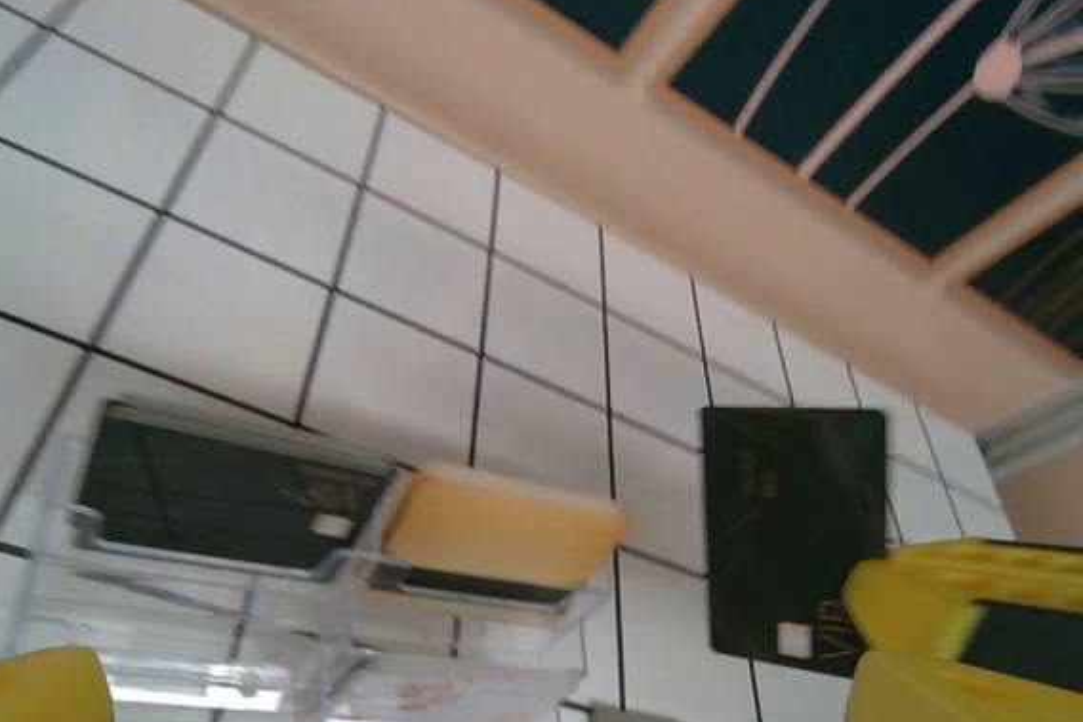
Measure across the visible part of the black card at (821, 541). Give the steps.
Physical span ~ 5.0 cm
Edges: (708, 541), (883, 541)
Span in pixels = 883 - 708 = 175 px
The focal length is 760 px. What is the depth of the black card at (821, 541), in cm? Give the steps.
Depth = focal length * physical span / span in pixels = 760 * 5.0 / 175 = 21.7 cm
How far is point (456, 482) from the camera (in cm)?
25.1
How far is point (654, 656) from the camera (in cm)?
41.4
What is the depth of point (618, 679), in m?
0.392
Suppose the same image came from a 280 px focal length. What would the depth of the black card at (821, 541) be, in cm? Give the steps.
Depth = focal length * physical span / span in pixels = 280 * 5.0 / 175 = 8.0 cm
